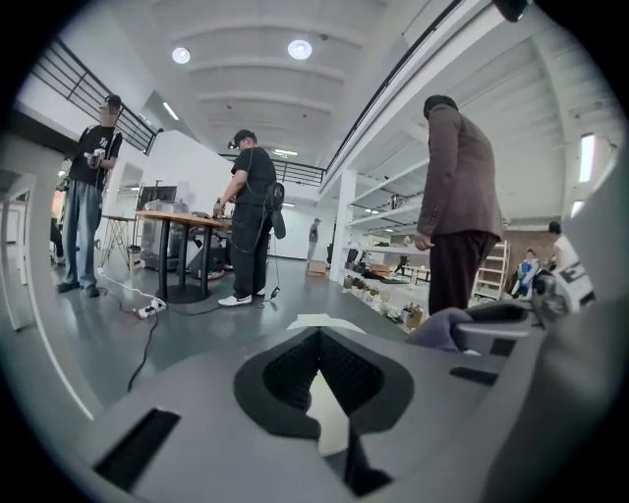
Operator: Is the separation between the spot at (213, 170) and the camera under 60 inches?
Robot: No.
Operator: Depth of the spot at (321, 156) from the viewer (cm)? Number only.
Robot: 620.6
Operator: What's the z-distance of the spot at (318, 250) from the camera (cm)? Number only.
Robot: 610.6
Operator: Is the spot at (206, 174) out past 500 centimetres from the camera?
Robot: No.
